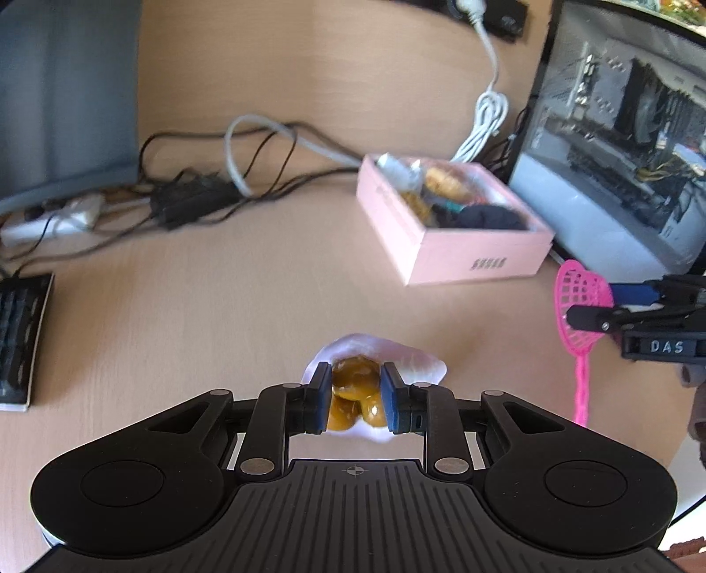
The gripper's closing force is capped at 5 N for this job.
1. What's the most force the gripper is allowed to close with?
5 N
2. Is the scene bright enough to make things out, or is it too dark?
Bright enough
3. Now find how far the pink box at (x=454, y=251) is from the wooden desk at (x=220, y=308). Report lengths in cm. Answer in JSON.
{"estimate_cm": 23.3}
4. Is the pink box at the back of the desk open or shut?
It is open at the top, with things showing inside.
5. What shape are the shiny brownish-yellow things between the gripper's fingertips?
They are rounded, like little balls.
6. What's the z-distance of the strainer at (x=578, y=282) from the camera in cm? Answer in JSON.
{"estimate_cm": 22.1}
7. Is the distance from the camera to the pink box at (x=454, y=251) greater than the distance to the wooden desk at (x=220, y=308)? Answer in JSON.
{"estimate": true}
